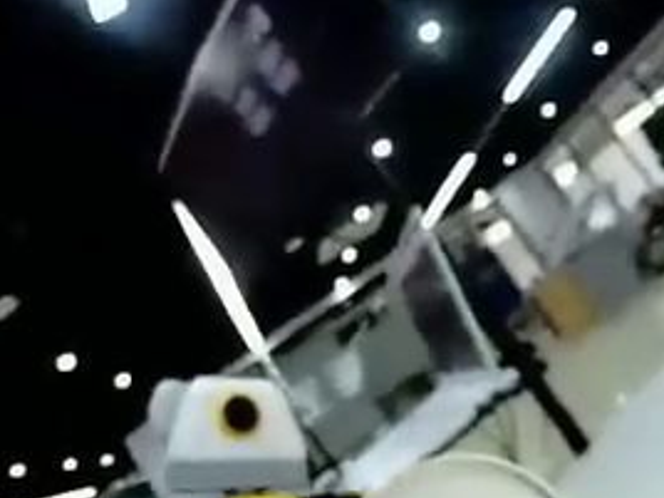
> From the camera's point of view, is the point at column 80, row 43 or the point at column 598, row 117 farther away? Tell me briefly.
The more distant is the point at column 598, row 117.
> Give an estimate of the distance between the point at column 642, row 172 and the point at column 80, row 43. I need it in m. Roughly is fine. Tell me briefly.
4.8 meters or so.
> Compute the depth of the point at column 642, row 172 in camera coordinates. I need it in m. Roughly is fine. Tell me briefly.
I'd say 4.5 meters.
